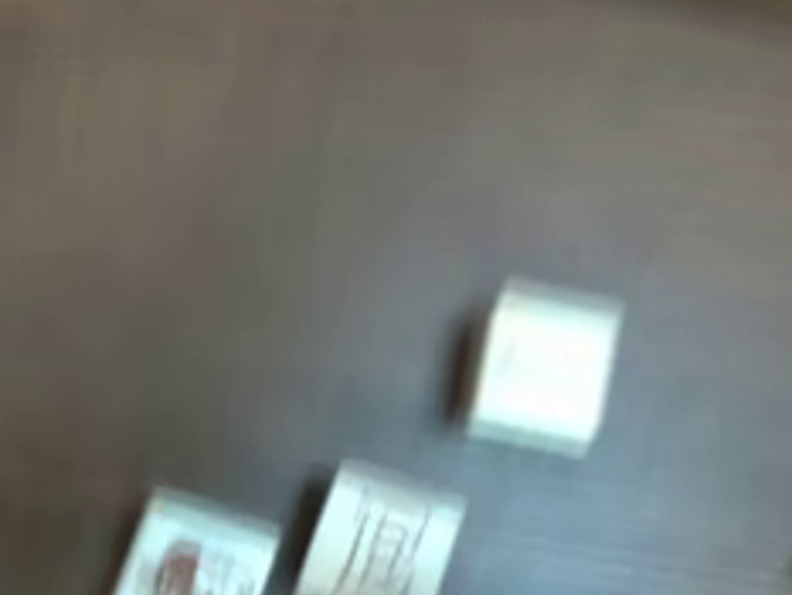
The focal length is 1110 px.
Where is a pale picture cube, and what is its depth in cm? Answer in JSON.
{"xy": [385, 532], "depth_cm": 24.6}
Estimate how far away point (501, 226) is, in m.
0.290
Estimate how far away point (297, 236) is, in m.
0.283
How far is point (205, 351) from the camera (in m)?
0.276
